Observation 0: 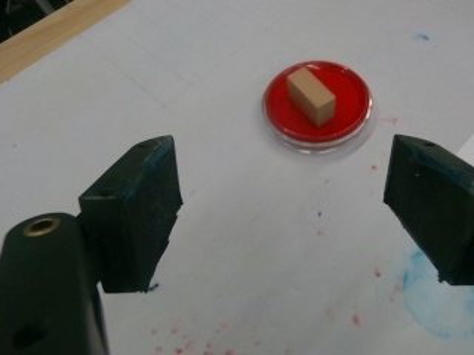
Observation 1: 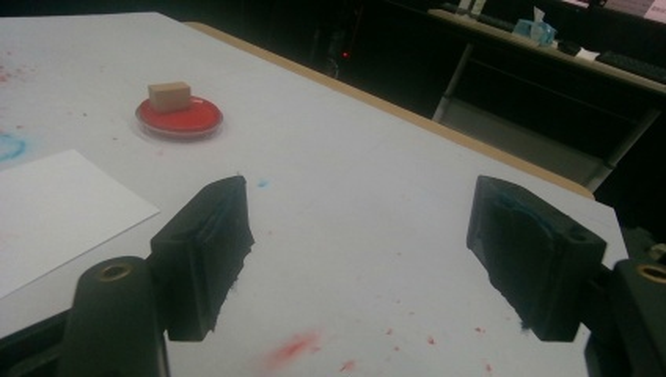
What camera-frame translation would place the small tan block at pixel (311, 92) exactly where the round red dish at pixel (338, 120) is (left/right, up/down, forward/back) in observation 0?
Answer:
Right: 2.1 cm; down: 1.6 cm; forward: 1.6 cm.
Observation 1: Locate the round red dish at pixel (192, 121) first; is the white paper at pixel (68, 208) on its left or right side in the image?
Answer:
Left.
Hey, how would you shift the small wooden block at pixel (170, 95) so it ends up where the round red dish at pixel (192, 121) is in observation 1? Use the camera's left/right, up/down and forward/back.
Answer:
Right: 1.8 cm; down: 2.4 cm; forward: 0.7 cm.
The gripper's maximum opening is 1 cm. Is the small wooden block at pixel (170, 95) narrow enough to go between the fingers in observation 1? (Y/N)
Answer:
N.
